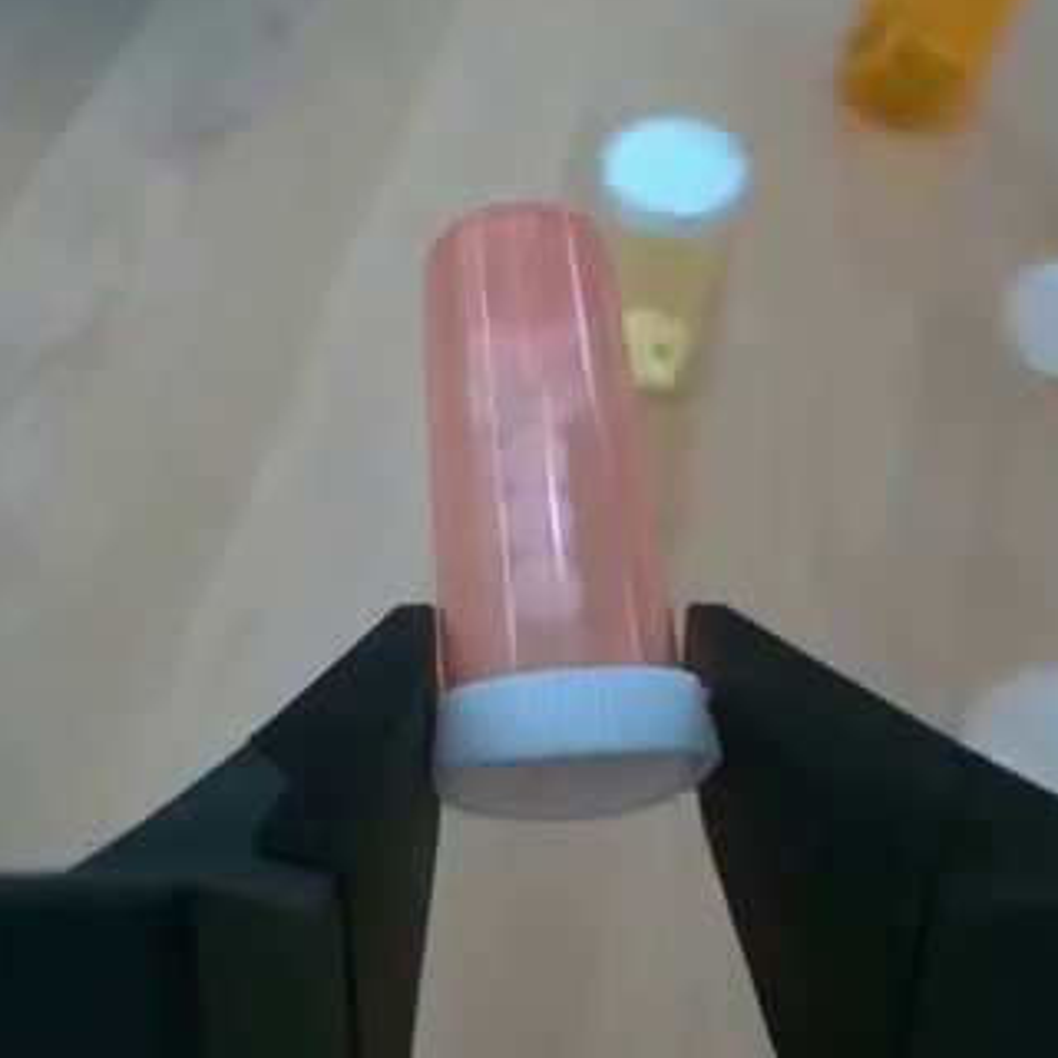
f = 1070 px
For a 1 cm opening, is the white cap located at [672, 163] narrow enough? Nope.
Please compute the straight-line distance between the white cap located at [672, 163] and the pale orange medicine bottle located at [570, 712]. 14.1 cm.
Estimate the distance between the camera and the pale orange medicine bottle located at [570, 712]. 8.4 cm.
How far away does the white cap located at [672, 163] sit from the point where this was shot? 19.9 cm.
